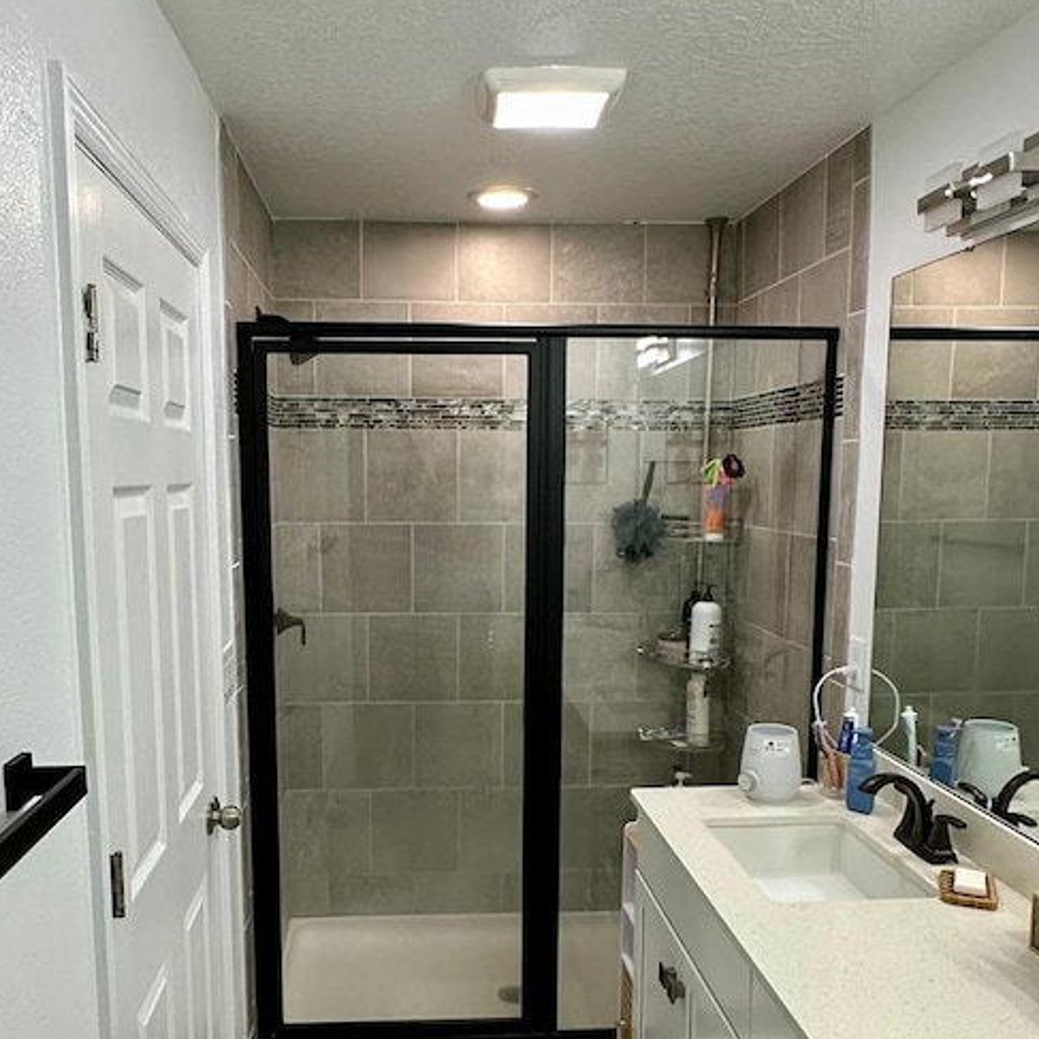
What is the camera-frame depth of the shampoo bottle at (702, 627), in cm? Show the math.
Opposite edges: (707, 593), (703, 669)
Actual size across the line of sight ≈ 22.6 cm
Size in the image = √((707 − 703)² + (669 − 593)²) = 76 px
Focal length ≈ 940 px
Depth = focal length × actual size / size in the image = 940 × 22.6 / 76 = 279.5 cm
